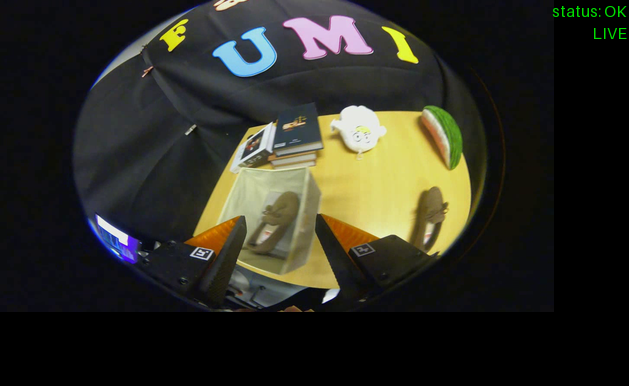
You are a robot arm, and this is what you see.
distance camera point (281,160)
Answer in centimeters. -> 50.0 cm or so.
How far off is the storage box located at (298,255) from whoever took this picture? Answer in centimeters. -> It's 22.3 cm away.
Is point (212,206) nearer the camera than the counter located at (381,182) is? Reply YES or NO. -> NO
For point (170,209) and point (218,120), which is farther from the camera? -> Point (218,120) lies farther out.
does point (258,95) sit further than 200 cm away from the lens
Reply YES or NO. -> NO
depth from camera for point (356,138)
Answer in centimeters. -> The depth is 41.1 cm.
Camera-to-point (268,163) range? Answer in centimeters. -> Depth: 60.8 cm.
